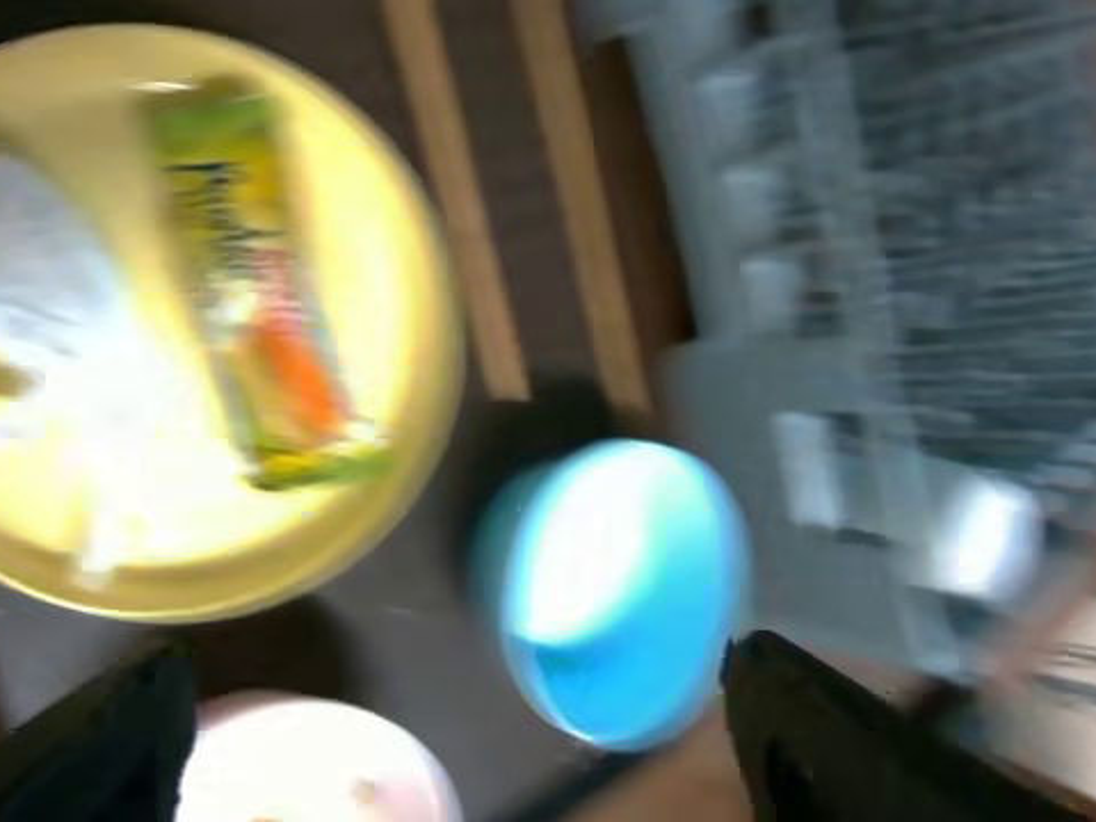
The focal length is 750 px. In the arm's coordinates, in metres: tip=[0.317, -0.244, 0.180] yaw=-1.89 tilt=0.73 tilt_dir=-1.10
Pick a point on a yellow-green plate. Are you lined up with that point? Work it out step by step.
Yellow-green plate: pixel (236, 546)
Where the gripper would land if lowered straight down: (162, 525)
Offset right in the image ≈ 0.025 m
Offset up in the image ≈ -0.009 m
Image right, in the arm's axes = (cos(yaw), sin(yaw)) = (cos(-1.89), sin(-1.89)) = (-0.314, -0.949)
Image up, in the arm's axes = (-sin(yaw), cos(yaw)) = (0.949, -0.314)
Move = offset right · image right + offset up · image up = 0.025 · (-0.314, -0.949) + (-0.009) · (0.949, -0.314) = (-0.016, -0.021) m
Goal = tip + move = (0.317, -0.244) + (-0.016, -0.021) = (0.301, -0.265) m
Length of the move = √((-0.016)² + (-0.021)²) = 0.026 m
Lined up (within 0.02 m)? 0.026 ≥ 0.02, so no
